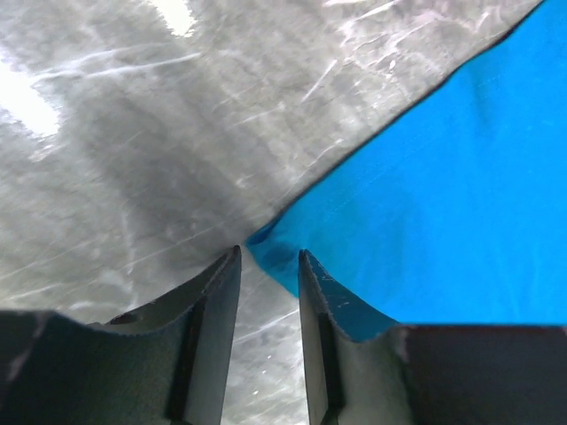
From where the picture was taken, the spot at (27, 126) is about 104mm away.
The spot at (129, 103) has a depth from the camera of 112mm.
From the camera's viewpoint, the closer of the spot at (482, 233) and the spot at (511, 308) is the spot at (482, 233).
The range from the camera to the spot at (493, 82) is 169mm.
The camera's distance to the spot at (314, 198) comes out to 156mm.
